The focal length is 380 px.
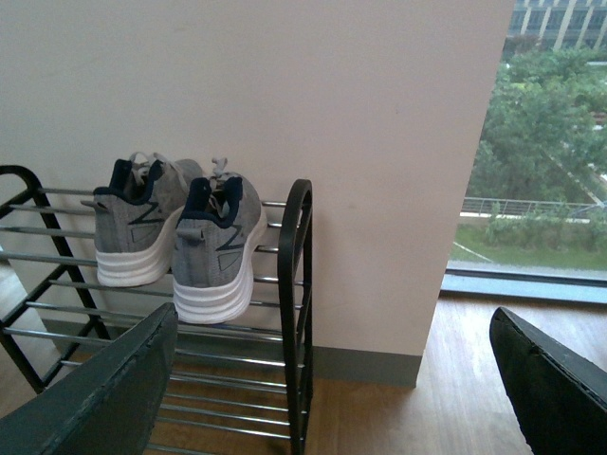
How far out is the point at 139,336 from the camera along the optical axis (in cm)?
8.4

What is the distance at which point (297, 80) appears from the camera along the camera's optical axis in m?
0.51

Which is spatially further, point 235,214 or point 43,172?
point 43,172

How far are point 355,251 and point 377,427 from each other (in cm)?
43.8

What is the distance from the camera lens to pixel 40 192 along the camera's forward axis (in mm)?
599

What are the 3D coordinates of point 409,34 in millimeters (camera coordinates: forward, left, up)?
(467, -131, 247)

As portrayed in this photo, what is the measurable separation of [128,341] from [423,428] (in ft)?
2.95

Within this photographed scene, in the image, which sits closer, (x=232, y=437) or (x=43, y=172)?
(x=43, y=172)

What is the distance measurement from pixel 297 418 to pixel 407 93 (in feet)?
1.59

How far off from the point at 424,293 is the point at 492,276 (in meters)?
0.71

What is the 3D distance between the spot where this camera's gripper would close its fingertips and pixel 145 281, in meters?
0.39

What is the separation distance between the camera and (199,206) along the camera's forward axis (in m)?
0.40

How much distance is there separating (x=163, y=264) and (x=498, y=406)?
0.83 m

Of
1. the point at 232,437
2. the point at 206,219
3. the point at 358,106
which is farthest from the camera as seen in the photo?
the point at 232,437

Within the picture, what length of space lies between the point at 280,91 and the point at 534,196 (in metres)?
0.89

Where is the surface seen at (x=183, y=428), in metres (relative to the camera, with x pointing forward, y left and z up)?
(0.814, 0.261, -0.428)

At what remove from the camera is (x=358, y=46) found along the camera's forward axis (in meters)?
0.48

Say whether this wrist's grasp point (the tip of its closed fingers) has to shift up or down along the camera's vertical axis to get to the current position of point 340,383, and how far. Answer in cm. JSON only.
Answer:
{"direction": "down", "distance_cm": 34.6}

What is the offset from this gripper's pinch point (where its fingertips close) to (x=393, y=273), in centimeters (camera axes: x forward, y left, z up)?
(57.4, -15.1, -5.1)

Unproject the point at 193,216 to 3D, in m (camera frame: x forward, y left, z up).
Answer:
(0.381, 0.112, 0.016)

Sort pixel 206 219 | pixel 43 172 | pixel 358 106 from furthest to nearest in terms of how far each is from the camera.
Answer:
pixel 43 172 → pixel 358 106 → pixel 206 219

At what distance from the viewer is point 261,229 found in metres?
0.50

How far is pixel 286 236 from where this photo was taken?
0.38 m

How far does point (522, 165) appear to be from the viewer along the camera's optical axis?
101.8 cm

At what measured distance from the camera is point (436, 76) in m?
0.49

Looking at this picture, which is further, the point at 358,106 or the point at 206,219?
the point at 358,106

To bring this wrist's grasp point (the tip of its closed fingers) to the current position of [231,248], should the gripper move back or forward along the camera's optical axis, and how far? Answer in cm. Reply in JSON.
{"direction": "forward", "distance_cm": 30.3}
